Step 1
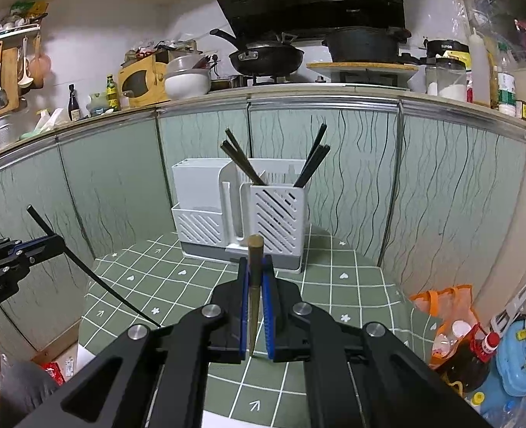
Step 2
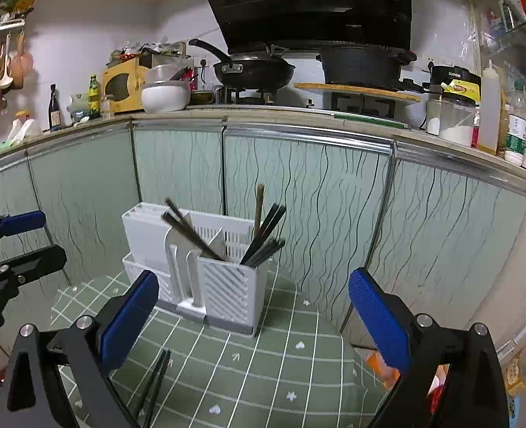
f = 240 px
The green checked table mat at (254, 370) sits 30.6 centimetres from the camera.
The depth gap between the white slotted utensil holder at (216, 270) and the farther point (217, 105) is 41.7 centimetres.
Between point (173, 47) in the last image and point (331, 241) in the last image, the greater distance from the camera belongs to point (173, 47) in the last image.
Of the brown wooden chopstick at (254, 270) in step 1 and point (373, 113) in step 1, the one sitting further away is point (373, 113) in step 1.
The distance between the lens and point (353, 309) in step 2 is 66.5 centimetres.
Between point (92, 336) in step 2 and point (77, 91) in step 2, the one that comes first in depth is point (92, 336) in step 2.
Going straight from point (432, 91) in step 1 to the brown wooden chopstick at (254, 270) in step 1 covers 76.8 centimetres.
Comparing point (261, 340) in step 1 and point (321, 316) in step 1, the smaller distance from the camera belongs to point (321, 316) in step 1.
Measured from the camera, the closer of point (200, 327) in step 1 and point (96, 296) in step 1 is point (200, 327) in step 1.
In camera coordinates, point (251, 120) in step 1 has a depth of 70.0 centimetres.
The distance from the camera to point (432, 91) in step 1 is 51.2 centimetres.
